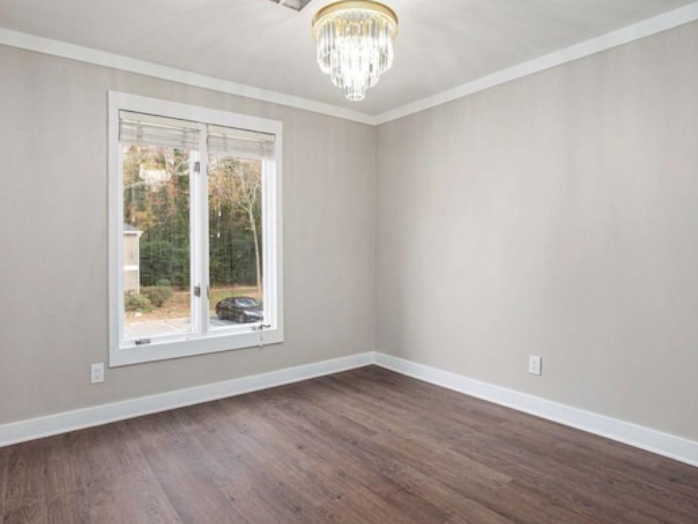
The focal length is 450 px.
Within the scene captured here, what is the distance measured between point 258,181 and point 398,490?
271 centimetres

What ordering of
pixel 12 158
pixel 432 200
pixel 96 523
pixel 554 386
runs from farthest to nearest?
pixel 432 200
pixel 554 386
pixel 12 158
pixel 96 523

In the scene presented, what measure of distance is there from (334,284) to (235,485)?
2.33m

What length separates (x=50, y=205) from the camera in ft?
9.39

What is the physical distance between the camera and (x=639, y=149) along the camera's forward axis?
285cm

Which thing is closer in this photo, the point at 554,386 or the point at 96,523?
the point at 96,523

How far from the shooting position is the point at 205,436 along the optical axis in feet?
9.55

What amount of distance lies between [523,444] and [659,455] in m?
0.75

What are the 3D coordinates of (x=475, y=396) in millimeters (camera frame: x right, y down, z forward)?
(1034, 1099, 3753)

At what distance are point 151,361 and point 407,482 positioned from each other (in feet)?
6.64

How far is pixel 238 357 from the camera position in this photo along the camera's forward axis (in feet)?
12.3

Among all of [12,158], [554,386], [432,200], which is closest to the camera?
[12,158]

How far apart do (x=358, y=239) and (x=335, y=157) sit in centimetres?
86

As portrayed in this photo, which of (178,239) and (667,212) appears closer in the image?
(667,212)

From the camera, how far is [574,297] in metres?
3.17

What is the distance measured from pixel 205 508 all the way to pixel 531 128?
324cm

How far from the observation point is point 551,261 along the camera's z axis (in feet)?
10.8

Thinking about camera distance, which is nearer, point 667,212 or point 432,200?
point 667,212

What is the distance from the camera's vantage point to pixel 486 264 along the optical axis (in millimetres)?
3715

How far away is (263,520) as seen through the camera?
206 centimetres

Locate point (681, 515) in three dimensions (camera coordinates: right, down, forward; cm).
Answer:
(154, 117, 218)

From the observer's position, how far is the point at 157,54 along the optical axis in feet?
10.1

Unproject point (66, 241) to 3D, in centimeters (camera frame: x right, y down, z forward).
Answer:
(-190, -14, 293)
